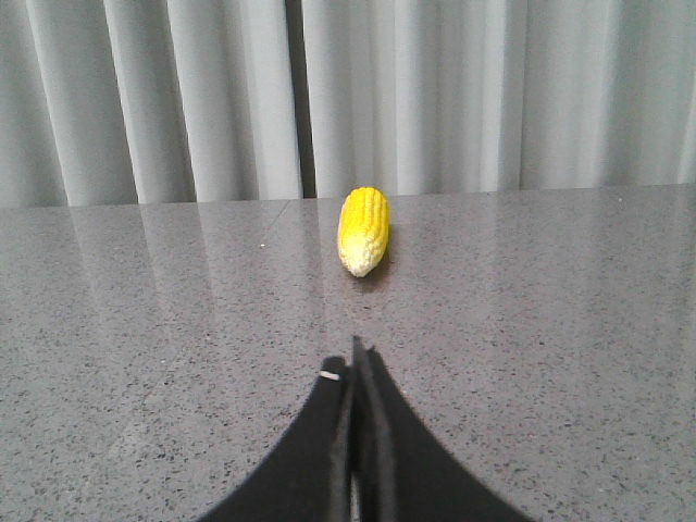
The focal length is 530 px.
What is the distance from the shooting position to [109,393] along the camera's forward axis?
0.318m

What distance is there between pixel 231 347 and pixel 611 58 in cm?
58.2

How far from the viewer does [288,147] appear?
0.736m

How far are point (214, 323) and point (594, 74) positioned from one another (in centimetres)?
56.2

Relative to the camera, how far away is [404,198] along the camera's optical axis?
0.729 meters

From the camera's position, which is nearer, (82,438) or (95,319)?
(82,438)

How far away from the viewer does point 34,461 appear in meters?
0.264

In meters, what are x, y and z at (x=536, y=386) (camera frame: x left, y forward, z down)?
(-0.107, 0.300, 0.077)

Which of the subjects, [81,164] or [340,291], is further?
[81,164]

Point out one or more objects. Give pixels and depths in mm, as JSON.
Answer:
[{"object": "corn", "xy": [363, 231], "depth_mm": 460}]

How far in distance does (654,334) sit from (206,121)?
59.9 centimetres

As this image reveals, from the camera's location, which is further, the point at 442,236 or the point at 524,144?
the point at 524,144

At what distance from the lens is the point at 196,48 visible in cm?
70.9

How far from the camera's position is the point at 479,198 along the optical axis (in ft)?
2.325

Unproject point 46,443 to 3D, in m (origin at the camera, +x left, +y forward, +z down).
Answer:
(0.153, 0.277, 0.100)

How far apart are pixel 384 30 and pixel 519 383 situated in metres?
0.515

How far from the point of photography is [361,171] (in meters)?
0.757

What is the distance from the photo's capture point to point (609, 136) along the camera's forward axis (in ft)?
2.295
